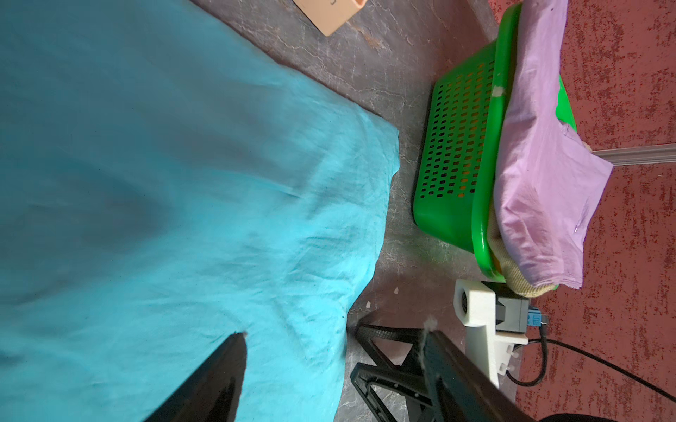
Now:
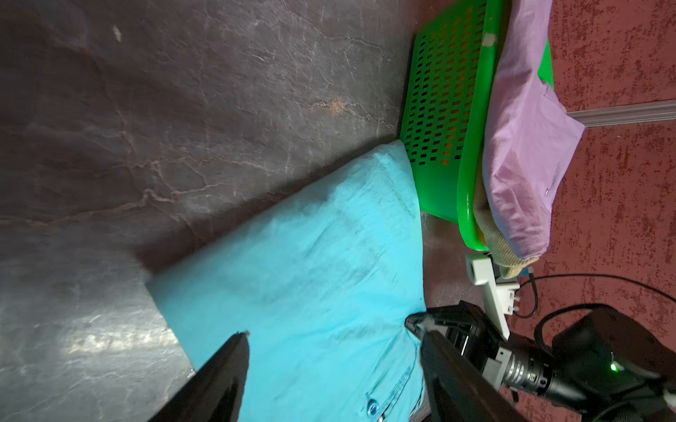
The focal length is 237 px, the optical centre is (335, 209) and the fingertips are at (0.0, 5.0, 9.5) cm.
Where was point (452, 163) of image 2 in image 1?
[468, 196]
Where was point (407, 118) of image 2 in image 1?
[427, 155]
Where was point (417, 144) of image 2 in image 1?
[435, 178]
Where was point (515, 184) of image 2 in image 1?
[528, 217]
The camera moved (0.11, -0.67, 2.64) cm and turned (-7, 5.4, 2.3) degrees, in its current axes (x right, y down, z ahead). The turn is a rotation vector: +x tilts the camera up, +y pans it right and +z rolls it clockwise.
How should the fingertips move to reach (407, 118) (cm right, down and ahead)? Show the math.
Match in image 1: (427, 155)
Lens distortion: small
With the camera's turn undone = (427, 155) rotated by (7, -5.4, -2.3) degrees = (402, 122)
Shift in x = 402 - 407 = -5 px, too small to triangulate
Depth by eye ~ 25.8 cm
Right of the camera ~ 7.8 cm
Down from the camera ~ -9.3 cm
From the fingertips = (right, down, depth) - fingertips = (7.8, -9.3, 25.8) - (0.0, 5.0, 9.5) = (7.8, -14.3, 16.3) cm
Between the fingers? no
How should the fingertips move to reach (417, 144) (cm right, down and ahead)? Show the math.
Match in image 1: (435, 178)
Lens distortion: small
With the camera's turn undone = (435, 178) rotated by (7, -5.4, -2.3) degrees = (410, 146)
Shift in x = 410 - 417 = -7 px, too small to triangulate
Depth by eye ~ 24.1 cm
Right of the camera ~ 8.3 cm
Down from the camera ~ -6.2 cm
From the fingertips = (right, down, depth) - fingertips = (8.3, -6.2, 24.1) - (0.0, 5.0, 9.5) = (8.3, -11.2, 14.6) cm
Between the fingers? no
